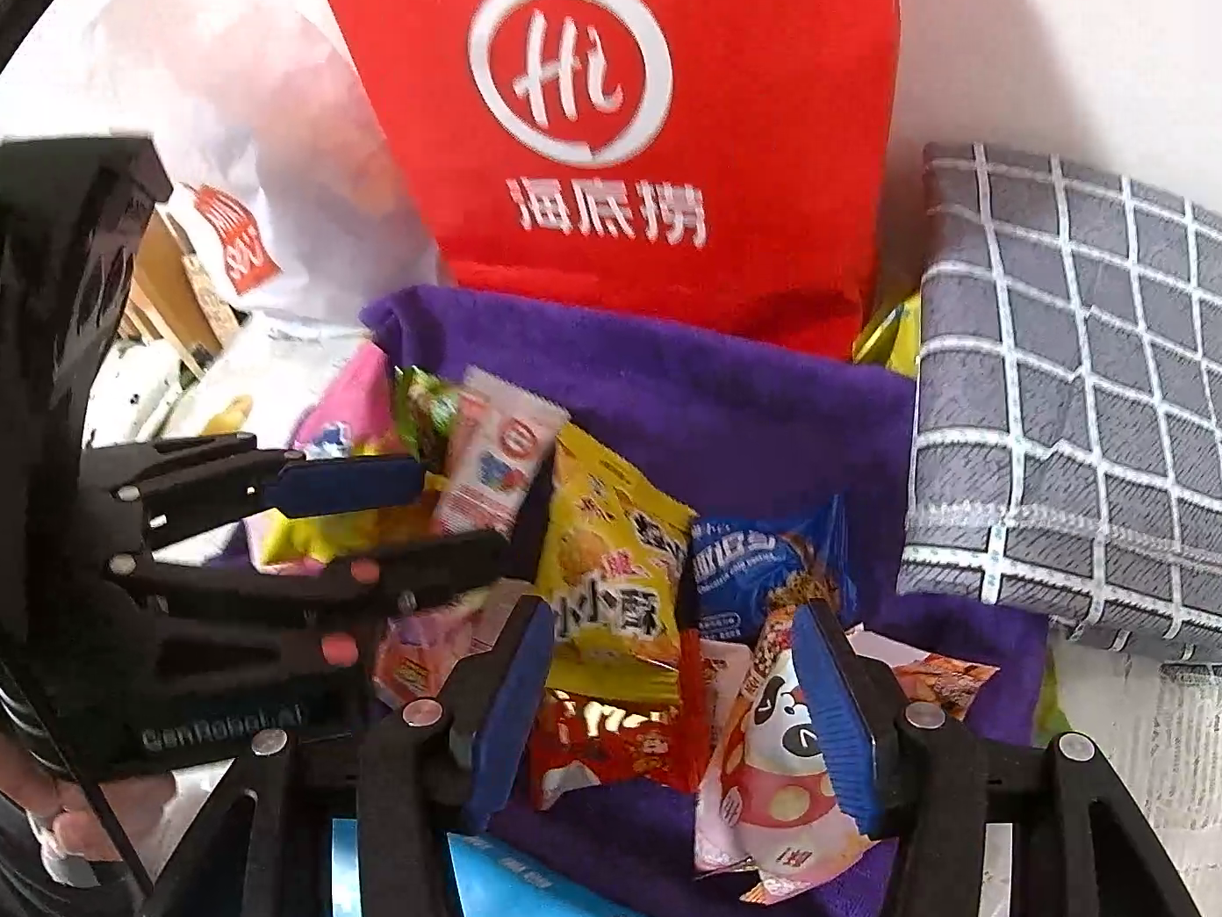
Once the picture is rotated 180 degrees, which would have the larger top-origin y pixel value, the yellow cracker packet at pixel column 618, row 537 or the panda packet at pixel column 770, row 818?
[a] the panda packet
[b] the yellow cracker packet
[b]
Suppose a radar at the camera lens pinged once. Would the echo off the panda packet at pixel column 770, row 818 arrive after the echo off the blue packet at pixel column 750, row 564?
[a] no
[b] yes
[a]
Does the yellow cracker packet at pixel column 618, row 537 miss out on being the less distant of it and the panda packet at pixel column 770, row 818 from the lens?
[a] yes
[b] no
[a]
